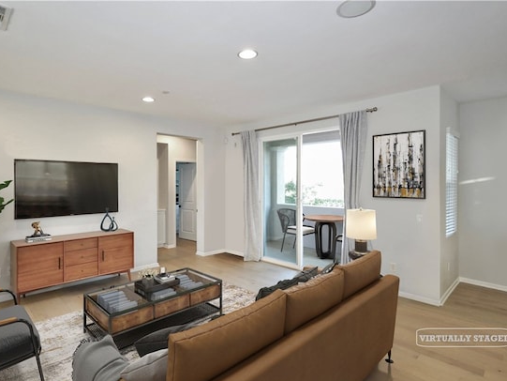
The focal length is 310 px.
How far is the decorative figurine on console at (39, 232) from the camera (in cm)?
395.8
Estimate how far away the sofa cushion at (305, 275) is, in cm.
240.6
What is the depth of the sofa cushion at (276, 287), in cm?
216.6
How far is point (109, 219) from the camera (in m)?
4.680
